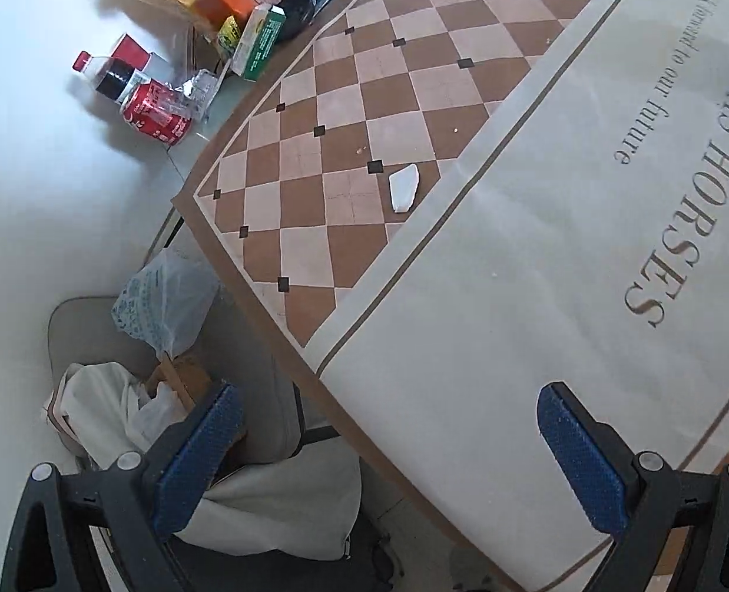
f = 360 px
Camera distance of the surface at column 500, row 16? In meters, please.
0.233 meters.

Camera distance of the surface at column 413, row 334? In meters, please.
0.228 meters.

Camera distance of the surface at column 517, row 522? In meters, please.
0.172 meters.

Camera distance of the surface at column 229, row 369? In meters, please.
0.711 meters.

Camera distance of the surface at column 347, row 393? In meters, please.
0.244 meters.

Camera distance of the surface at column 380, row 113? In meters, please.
0.274 meters.

